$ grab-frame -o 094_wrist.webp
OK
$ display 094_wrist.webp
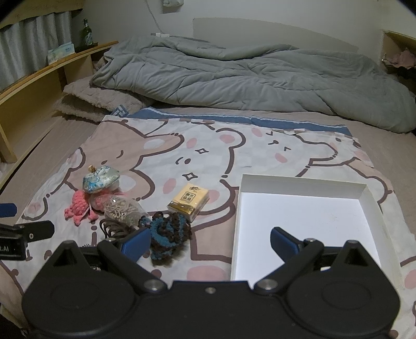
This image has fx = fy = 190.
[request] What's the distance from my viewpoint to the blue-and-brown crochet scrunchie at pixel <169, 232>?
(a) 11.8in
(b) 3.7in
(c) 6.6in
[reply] (a) 11.8in
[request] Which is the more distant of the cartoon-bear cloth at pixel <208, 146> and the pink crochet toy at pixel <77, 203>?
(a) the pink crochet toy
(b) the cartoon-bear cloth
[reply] (b) the cartoon-bear cloth
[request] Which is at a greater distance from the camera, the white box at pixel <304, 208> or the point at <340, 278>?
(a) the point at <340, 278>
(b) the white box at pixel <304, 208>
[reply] (b) the white box at pixel <304, 208>
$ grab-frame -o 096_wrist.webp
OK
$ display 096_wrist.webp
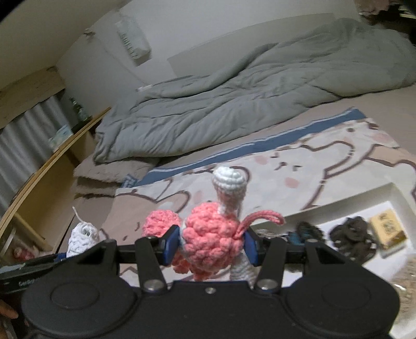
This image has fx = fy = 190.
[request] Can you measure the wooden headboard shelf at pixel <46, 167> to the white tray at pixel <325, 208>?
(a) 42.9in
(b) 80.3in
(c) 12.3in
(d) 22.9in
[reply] (a) 42.9in
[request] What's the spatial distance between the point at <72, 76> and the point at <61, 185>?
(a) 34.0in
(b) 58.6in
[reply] (a) 34.0in
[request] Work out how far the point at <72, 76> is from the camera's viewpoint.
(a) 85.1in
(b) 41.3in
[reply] (b) 41.3in
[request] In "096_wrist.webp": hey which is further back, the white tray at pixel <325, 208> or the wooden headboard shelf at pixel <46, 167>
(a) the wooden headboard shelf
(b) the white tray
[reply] (a) the wooden headboard shelf
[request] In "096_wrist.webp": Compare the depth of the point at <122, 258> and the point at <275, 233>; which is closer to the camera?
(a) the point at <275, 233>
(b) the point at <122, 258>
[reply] (b) the point at <122, 258>
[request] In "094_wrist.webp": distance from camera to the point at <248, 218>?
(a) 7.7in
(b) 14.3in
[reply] (b) 14.3in
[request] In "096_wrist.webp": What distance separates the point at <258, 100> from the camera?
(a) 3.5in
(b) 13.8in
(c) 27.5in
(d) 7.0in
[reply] (c) 27.5in
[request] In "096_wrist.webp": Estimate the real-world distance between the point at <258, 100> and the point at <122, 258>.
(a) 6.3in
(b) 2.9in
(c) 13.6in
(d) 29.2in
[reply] (d) 29.2in
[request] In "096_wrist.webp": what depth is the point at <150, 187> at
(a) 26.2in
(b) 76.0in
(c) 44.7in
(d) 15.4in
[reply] (a) 26.2in
